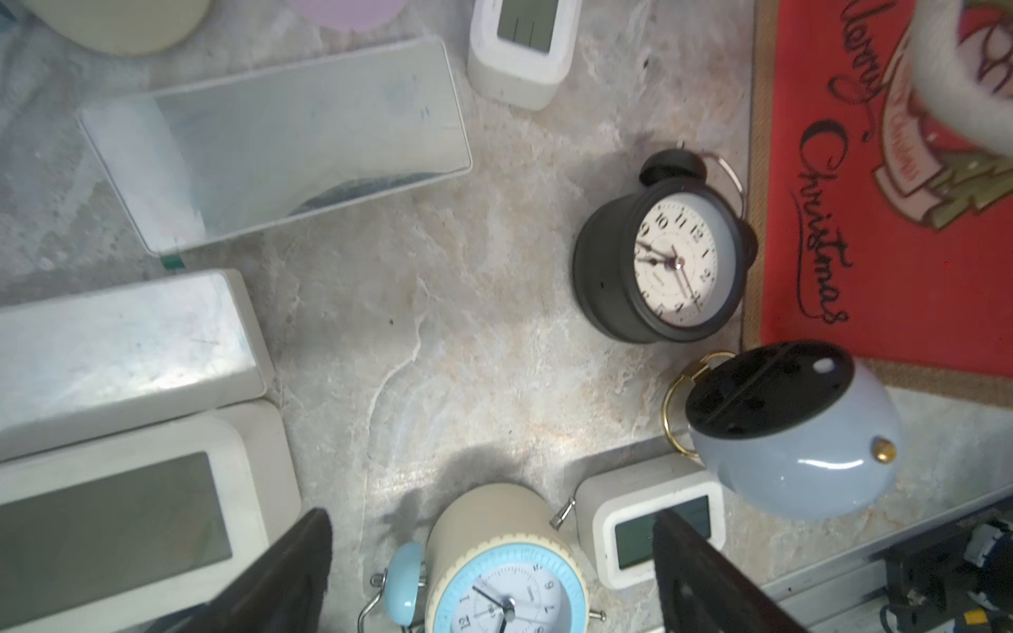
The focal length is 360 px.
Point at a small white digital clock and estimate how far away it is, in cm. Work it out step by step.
Location: (520, 49)
Edge pixels: (468, 49), (572, 56)
Span in the image = √((572 - 468)² + (56 - 49)²) = 104 px
Actual span ≈ 5.4 cm
Depth = focal length · actual span / span in the image = 360 · 5.4 / 104 = 18.7 cm
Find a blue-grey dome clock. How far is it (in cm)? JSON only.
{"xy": [794, 454], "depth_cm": 15.4}
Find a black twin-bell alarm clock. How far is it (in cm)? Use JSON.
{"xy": [651, 263], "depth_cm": 19.1}
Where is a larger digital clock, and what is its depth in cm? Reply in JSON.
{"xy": [127, 520], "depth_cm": 14.1}
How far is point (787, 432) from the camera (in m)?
0.16
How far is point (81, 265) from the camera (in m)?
0.17
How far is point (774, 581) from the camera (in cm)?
26.8
